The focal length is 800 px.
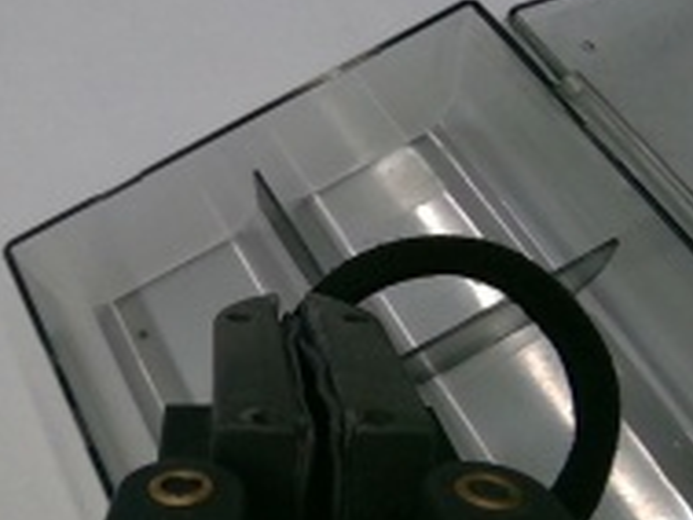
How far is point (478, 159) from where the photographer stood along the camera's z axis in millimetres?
223

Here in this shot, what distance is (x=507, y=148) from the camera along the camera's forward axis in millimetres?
223

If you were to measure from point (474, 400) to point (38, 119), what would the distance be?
0.156 metres

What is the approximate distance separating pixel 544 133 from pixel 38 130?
14.7 cm

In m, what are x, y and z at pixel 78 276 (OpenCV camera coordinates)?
(-0.067, 0.004, 0.192)

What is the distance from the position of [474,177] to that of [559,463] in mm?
77

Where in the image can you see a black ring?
[533,357]

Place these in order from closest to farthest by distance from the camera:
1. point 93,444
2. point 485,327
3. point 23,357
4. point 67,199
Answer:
point 93,444, point 485,327, point 23,357, point 67,199

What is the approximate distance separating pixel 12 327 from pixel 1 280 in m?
0.016

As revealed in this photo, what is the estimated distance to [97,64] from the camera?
249 millimetres

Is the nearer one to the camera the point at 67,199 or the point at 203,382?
the point at 203,382

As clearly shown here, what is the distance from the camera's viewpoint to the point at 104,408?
199 mm

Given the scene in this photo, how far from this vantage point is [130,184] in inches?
6.89

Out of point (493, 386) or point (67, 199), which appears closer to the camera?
point (493, 386)

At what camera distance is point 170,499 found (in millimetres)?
64

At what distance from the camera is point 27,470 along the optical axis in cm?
19.1

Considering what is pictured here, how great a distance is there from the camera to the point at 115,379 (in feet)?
0.660

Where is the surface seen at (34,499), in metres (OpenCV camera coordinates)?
(-0.078, 0.061, 0.188)
